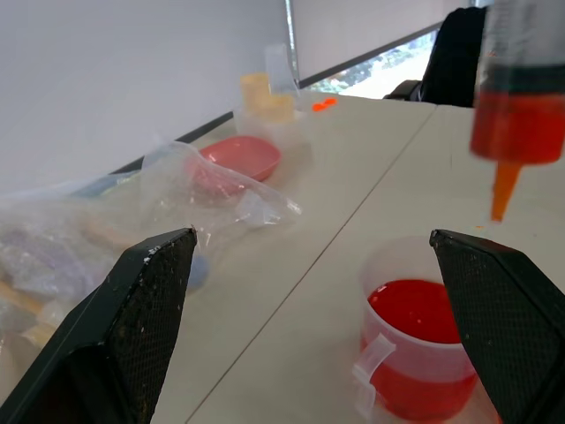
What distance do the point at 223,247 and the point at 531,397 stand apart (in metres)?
0.379

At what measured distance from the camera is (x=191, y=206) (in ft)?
1.472

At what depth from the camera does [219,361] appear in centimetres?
31.0

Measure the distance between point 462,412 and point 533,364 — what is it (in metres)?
0.231

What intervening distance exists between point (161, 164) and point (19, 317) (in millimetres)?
279

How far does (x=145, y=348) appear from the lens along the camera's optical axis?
6.6cm

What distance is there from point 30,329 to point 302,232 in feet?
0.951

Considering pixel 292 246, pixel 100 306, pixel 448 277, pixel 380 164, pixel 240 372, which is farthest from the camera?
pixel 380 164

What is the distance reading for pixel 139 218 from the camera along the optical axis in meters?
0.440

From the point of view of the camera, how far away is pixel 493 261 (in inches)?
2.93

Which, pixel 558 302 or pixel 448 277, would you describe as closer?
pixel 558 302

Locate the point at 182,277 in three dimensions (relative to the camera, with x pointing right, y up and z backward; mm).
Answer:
(-25, -17, -88)

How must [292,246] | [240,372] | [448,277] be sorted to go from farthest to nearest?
1. [292,246]
2. [240,372]
3. [448,277]

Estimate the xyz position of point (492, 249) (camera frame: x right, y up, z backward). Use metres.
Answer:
(0.049, -0.008, -0.079)

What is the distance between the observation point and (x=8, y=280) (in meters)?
0.322

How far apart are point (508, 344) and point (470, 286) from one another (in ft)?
0.054

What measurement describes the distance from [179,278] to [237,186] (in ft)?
1.216

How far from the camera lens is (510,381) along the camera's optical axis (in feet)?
0.223

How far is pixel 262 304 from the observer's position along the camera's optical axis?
1.167 ft

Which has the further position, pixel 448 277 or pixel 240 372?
pixel 240 372

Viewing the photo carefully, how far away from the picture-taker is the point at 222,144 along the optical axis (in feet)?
1.958

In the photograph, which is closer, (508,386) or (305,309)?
(508,386)

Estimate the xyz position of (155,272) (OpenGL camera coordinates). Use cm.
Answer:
(-2.7, -1.3, -7.3)
